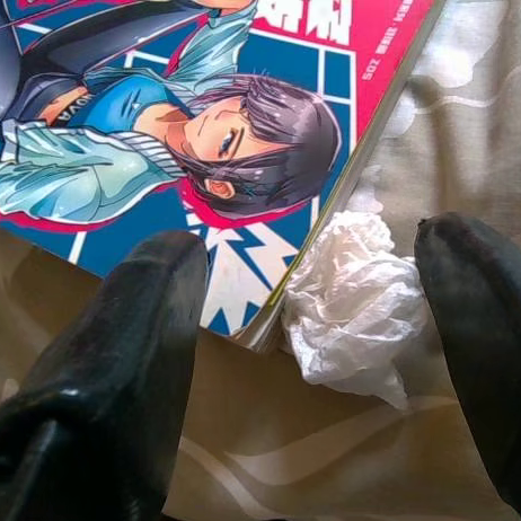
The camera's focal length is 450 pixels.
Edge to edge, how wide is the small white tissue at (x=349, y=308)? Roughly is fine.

Maybe 3 cm.

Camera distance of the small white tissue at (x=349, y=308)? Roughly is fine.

Depth: 10 cm.

